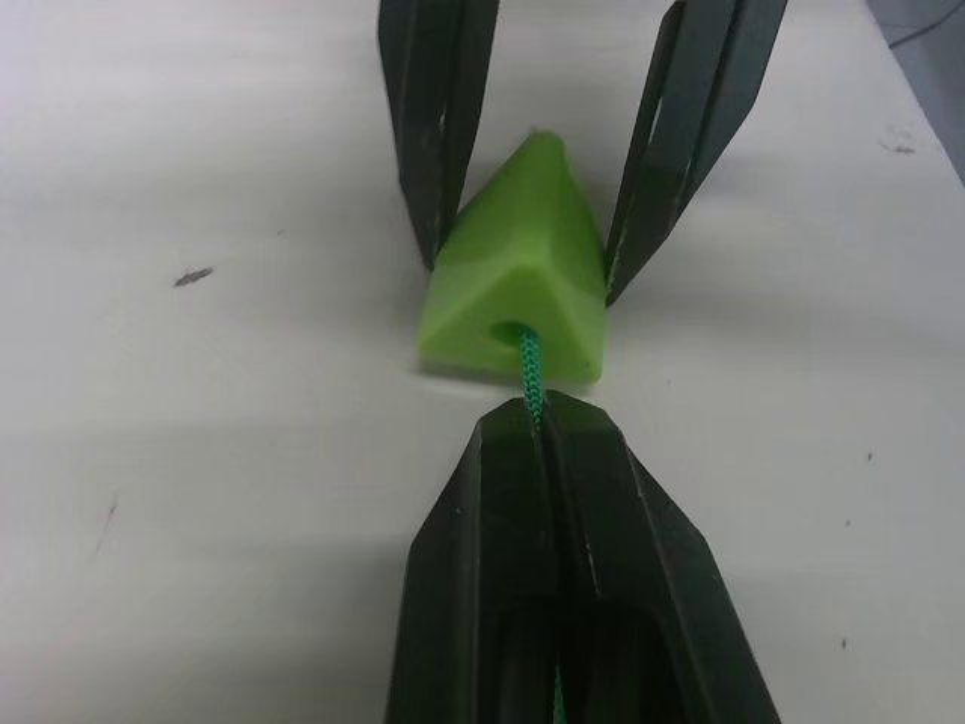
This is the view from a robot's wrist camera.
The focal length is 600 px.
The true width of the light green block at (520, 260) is 2.7 cm.
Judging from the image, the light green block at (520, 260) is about 3.9 cm long.
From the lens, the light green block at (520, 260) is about 8.1 cm away.
